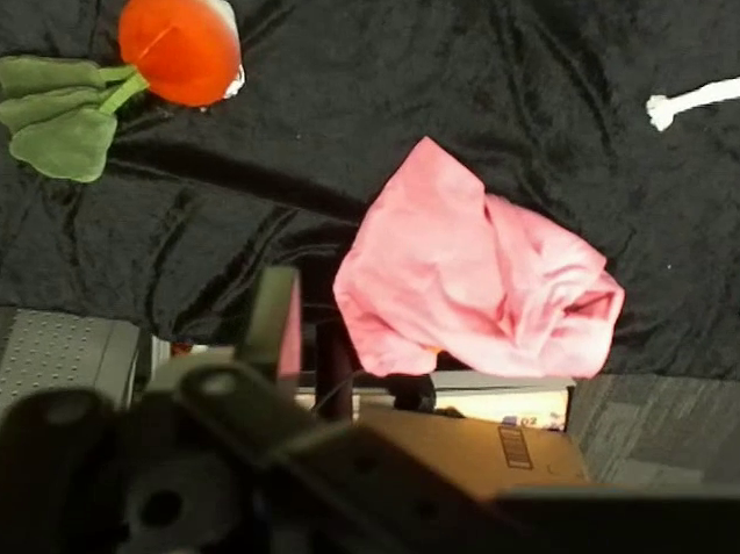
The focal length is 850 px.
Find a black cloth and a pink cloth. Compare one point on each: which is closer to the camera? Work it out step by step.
Black cloth: pixel (439, 27), depth ≈ 61.9 cm
Pink cloth: pixel (471, 279), depth ≈ 68.1 cm
Compare the depths: 61.9 < 68.1
Closer: black cloth
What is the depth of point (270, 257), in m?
0.71
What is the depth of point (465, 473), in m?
1.17
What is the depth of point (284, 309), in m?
0.14
